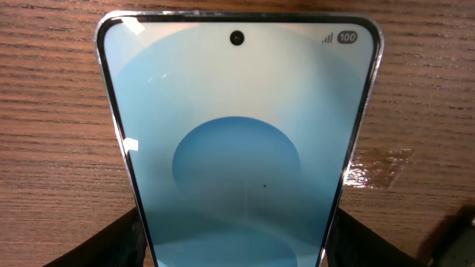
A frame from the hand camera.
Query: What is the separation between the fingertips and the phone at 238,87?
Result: 5.6 centimetres
